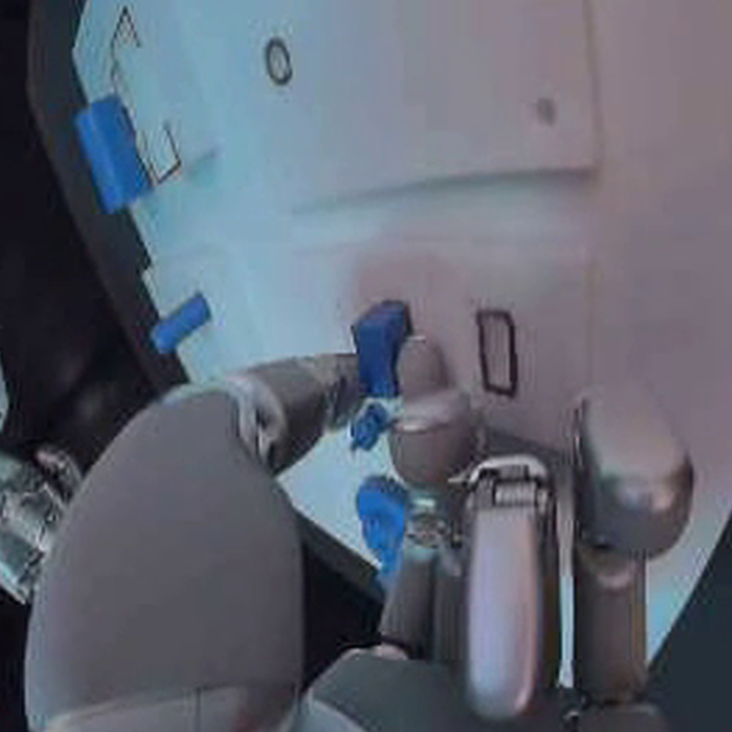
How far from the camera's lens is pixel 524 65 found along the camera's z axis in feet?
0.233

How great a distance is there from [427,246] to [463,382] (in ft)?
0.124

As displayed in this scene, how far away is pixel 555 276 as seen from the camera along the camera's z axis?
9.2 cm

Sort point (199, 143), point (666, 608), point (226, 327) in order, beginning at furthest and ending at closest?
point (226, 327)
point (199, 143)
point (666, 608)

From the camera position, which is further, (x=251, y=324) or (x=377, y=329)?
(x=251, y=324)

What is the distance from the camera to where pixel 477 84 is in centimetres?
7.9

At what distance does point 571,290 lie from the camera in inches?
3.54

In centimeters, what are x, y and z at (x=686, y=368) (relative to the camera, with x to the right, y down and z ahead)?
(8.3, -0.3, 7.8)

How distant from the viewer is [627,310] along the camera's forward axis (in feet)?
0.274

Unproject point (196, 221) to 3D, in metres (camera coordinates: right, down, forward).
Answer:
(-0.097, -0.069, 0.203)

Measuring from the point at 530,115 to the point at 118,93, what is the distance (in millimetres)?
241

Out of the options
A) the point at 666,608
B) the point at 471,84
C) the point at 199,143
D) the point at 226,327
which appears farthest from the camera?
the point at 226,327

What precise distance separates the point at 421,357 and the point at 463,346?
0.014 meters

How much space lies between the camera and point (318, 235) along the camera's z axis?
0.472 feet

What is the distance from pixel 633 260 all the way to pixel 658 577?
10.4 centimetres

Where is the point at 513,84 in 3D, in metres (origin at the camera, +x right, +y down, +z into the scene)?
(0.033, -0.052, 0.074)

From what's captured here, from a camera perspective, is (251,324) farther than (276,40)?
Yes

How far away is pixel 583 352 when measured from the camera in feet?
0.309

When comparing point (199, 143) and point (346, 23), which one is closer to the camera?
point (346, 23)

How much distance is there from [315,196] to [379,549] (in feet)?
0.524

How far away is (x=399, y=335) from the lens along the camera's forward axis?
4.87 inches

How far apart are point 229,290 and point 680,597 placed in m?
0.251

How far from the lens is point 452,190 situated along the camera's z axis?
10.2cm
